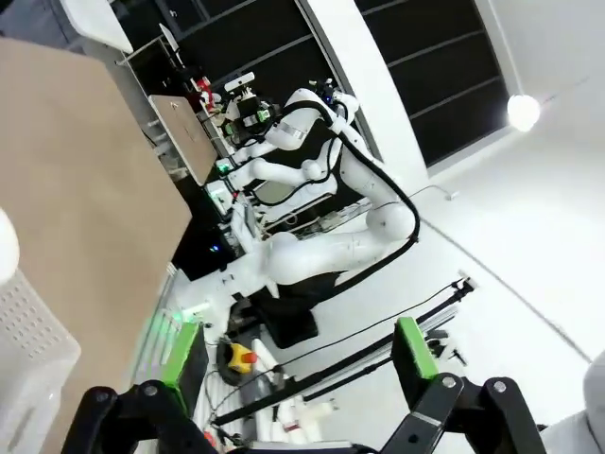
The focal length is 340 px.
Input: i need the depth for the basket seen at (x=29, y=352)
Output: Estimated at 0.247 m.
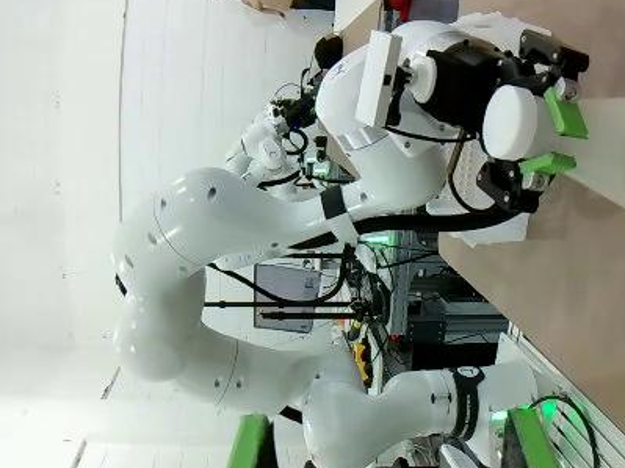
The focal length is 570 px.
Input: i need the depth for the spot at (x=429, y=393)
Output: Estimated at 0.850 m.
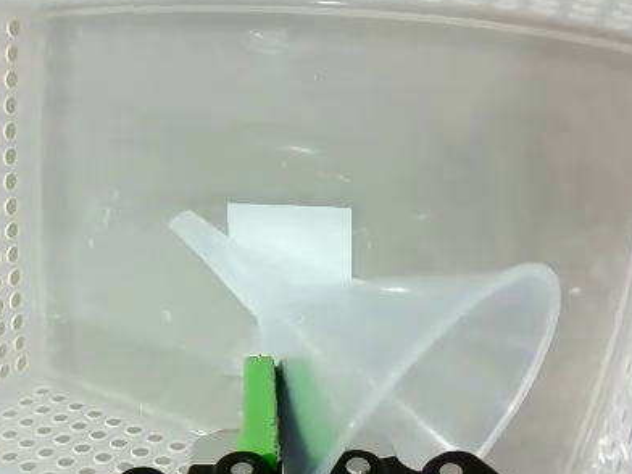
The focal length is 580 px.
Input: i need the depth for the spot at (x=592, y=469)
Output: Estimated at 0.195 m.
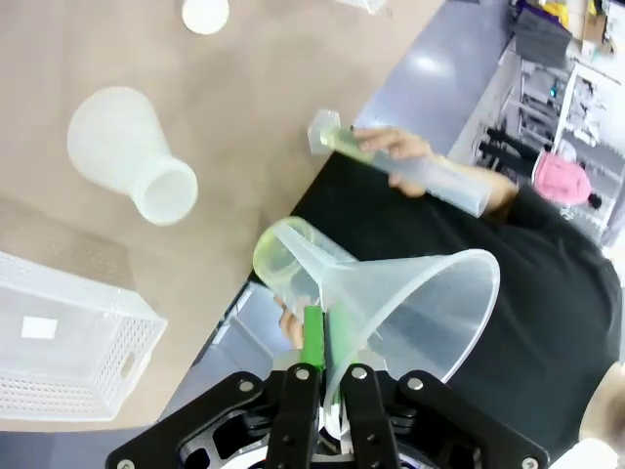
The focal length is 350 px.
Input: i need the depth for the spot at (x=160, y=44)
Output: Estimated at 0.311 m.
